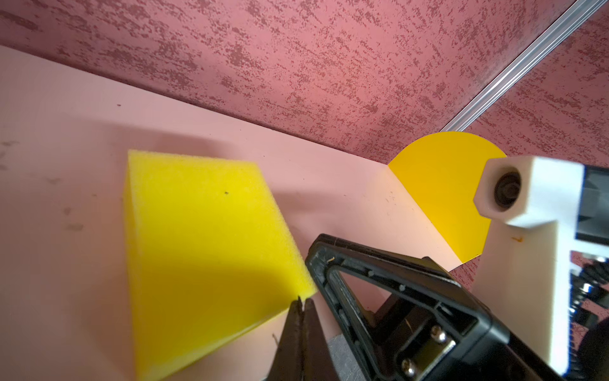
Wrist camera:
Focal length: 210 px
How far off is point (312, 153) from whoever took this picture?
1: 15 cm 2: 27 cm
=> 2
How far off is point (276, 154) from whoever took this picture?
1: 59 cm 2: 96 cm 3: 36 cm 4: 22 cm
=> 4
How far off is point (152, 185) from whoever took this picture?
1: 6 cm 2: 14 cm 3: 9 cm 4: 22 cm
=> 3
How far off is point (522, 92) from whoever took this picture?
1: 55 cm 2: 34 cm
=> 1
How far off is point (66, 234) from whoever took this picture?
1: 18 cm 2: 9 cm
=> 2
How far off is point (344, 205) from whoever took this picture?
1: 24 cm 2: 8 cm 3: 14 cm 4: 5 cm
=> 1
